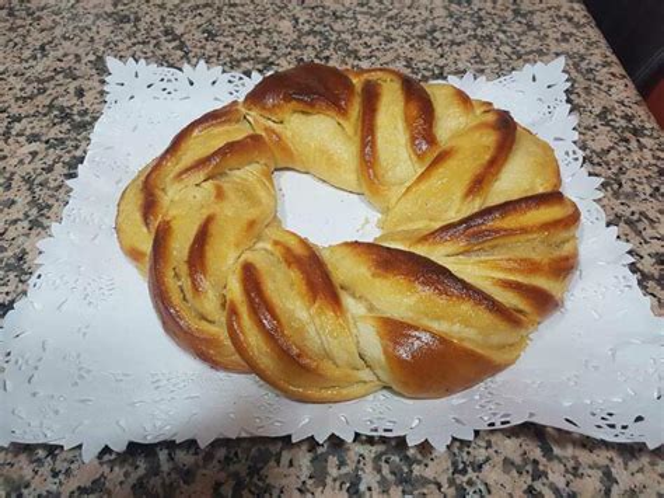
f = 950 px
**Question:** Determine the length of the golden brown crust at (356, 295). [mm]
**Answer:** About 310 millimeters.

